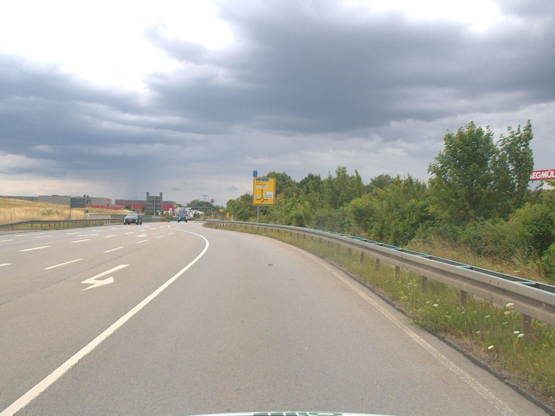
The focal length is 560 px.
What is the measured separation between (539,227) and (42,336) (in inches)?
499

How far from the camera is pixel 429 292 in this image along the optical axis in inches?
394

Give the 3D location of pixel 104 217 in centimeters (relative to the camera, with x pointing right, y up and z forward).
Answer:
(-2219, -121, 7151)

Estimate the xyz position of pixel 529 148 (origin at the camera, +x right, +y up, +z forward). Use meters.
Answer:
(9.62, 2.18, 21.52)

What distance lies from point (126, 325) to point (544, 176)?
1341cm

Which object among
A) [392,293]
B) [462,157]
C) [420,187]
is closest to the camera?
[392,293]

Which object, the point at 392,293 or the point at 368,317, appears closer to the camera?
the point at 368,317

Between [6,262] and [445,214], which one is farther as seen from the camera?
[445,214]

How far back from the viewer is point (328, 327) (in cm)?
752

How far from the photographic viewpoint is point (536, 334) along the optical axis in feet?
20.2

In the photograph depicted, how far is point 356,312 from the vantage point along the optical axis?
8.69 meters

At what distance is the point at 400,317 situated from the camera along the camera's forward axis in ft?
26.3

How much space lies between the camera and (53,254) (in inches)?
769

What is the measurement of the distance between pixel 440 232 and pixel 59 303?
58.7 ft

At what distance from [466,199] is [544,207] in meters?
7.55

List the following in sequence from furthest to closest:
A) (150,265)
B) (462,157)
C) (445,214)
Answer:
(445,214) > (462,157) > (150,265)

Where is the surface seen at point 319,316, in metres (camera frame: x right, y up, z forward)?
(0.62, -1.53, 8.34)

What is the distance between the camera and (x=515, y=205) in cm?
1984

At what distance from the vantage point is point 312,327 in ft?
24.5

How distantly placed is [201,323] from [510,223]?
461 inches

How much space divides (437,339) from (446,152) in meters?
16.6

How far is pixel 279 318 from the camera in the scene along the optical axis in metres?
8.05
